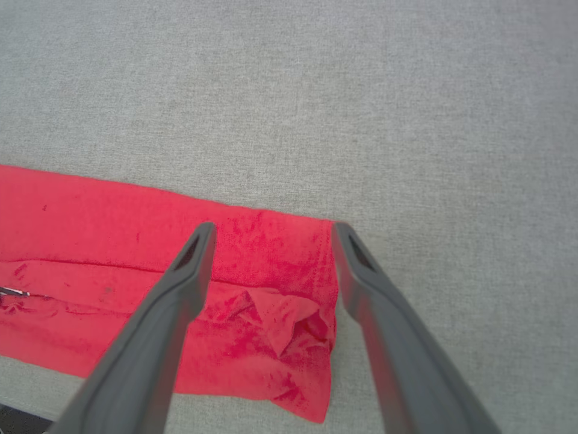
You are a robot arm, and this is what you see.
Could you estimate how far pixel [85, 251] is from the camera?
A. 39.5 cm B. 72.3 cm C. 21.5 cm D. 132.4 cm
C.
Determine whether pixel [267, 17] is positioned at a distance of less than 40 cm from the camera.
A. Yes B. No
A.
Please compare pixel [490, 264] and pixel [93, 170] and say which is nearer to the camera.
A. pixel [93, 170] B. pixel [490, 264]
B.
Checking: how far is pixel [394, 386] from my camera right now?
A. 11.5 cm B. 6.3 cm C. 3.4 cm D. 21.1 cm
B.
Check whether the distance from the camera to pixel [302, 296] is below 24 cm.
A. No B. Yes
B.
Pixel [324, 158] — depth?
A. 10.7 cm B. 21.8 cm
B.
